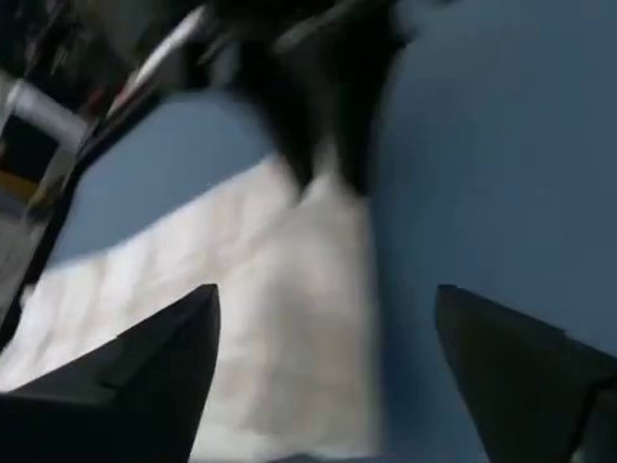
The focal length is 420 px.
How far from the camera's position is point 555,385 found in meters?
0.067

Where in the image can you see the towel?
[242,296]

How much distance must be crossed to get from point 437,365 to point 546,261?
57mm

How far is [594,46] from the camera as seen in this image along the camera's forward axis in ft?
0.636

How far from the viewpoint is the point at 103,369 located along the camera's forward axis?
2.39 inches

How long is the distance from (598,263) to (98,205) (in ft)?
1.772

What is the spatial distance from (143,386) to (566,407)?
0.065 metres

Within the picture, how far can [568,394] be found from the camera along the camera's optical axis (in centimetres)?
6.4

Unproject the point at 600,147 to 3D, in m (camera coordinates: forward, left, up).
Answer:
(0.167, -0.116, 0.033)

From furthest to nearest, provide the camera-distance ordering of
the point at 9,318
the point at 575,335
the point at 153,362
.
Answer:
the point at 9,318, the point at 575,335, the point at 153,362

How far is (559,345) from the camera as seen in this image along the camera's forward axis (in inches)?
2.80

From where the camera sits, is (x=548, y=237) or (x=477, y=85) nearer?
(x=548, y=237)

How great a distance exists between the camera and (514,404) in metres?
0.078

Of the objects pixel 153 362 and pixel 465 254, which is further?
pixel 465 254

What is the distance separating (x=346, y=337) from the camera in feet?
0.586

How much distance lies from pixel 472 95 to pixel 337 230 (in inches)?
4.15

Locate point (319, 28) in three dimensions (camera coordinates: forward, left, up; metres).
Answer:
(0.182, -0.005, 0.088)

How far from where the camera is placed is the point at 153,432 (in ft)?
0.212
